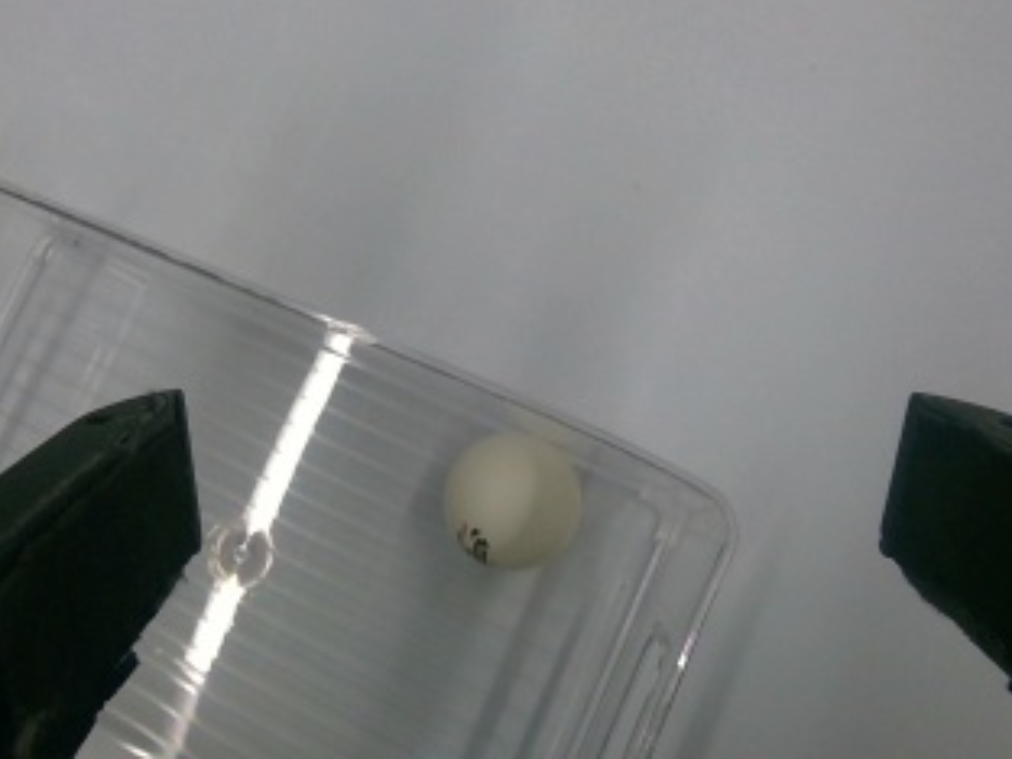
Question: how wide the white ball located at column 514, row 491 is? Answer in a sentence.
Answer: From the image, the width of the white ball located at column 514, row 491 is estimated at 1.5 inches.

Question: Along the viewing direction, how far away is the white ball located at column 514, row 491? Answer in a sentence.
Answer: Relative to the camera, the white ball located at column 514, row 491 sits at a depth of 7.6 inches.

